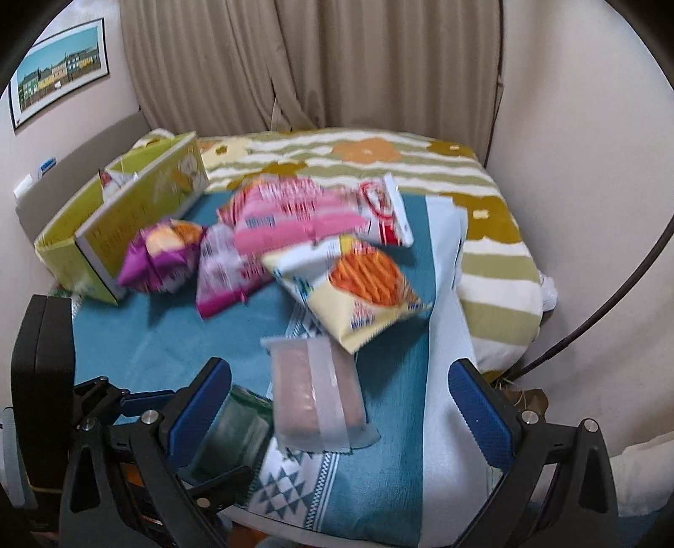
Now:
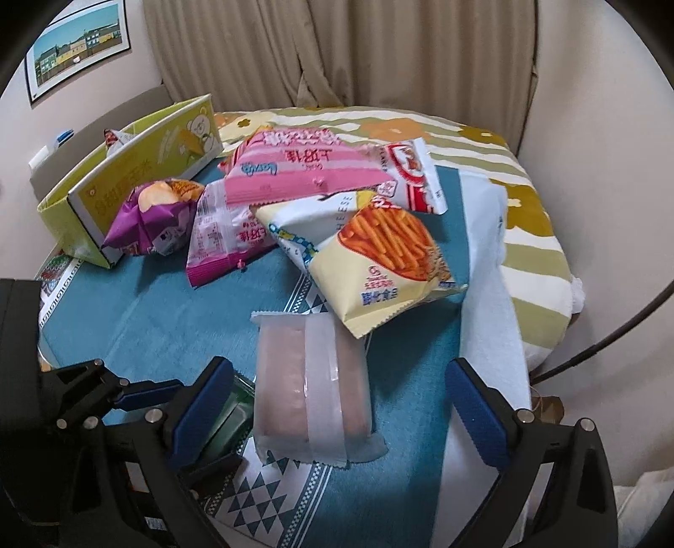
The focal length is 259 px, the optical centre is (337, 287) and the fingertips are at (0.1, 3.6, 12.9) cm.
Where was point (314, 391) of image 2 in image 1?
[320, 396]
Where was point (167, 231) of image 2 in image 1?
[175, 271]
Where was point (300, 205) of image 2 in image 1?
[297, 253]
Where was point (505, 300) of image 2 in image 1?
[460, 314]
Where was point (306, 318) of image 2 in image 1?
[307, 341]
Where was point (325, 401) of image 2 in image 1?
[329, 403]
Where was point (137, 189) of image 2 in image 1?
[142, 232]
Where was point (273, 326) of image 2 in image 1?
[281, 349]
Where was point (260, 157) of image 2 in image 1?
[260, 212]
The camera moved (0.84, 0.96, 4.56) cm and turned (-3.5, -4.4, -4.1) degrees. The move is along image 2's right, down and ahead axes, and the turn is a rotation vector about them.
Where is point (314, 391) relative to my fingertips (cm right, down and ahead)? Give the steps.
In image 1: (320, 396)
Lens distortion: small
With the camera's turn undone = (320, 396) rotated by (3.5, 4.4, 4.1) degrees = (333, 377)
Disparity in x = 333 - 314 = 19 px
Pixels from centre = 333 - 337 = -4 px
Depth = (focal length · move right - pixels from centre · move ahead) / disparity = (259 · 0.84 - (-4) · 4.56) / 19 = (217.56 - (-18.24)) / 19 = 235.8 / 19 = 12.4 cm
Right of the camera ≈ -1.2 cm
Down from the camera ≈ 5.3 cm
Offset = (right, down, depth) - fingertips = (-1.2, 5.3, 12.4) - (0.1, 3.6, 12.9) = (-1.3, 1.7, -0.5) cm
Between the fingers? maybe
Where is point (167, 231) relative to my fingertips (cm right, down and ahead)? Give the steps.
In image 1: (175, 271)
Lens distortion: too large to triangulate
Depth by eye ≈ 19.3 cm
Right of the camera ≈ -15.3 cm
Down from the camera ≈ -5.1 cm
Offset = (right, down, depth) - fingertips = (-15.3, -5.1, 19.3) - (0.1, 3.6, 12.9) = (-15.4, -8.7, 6.4) cm
Between the fingers? no
